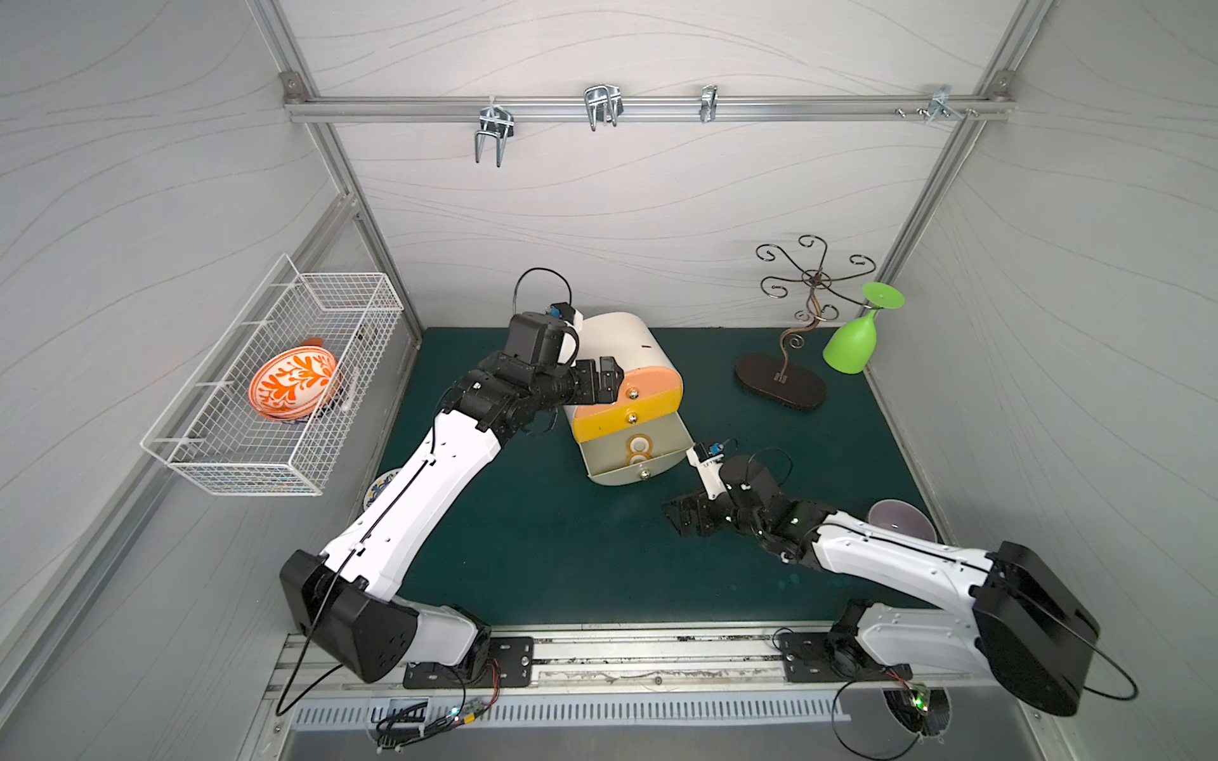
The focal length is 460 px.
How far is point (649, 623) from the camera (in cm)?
80.1
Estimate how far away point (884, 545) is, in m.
0.54
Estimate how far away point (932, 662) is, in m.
0.56
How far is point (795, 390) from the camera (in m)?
1.09
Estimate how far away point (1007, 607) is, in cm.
42.2
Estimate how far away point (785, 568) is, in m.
0.61
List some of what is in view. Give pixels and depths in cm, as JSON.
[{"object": "yellow middle drawer", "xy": [590, 425], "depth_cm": 89.6}, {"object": "green plastic goblet", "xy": [850, 351], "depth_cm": 88.8}, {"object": "brown metal cup stand", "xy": [783, 381], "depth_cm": 111.4}]
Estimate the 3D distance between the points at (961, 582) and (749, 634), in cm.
42.3
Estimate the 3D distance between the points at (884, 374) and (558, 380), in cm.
96.0
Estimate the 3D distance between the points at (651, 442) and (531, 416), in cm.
47.9
